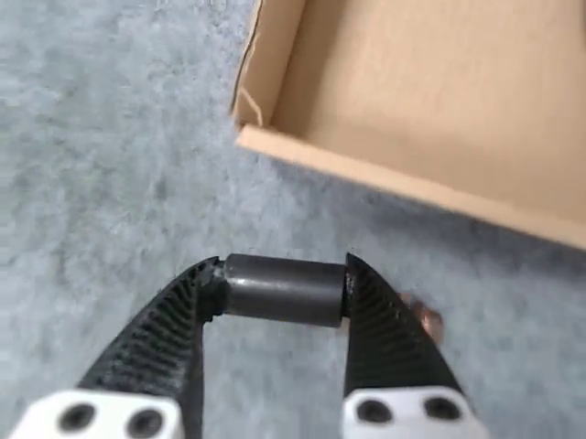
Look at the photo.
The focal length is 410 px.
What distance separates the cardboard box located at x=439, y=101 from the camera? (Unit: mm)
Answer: 141 millimetres.
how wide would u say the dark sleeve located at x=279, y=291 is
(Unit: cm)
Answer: 1.7 centimetres.
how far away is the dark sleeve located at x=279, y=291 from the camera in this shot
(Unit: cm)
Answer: 11.3 centimetres.
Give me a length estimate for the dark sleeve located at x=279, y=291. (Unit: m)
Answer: 0.032 metres.
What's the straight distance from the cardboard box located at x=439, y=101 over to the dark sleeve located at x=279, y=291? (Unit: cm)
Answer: 8.5 centimetres.
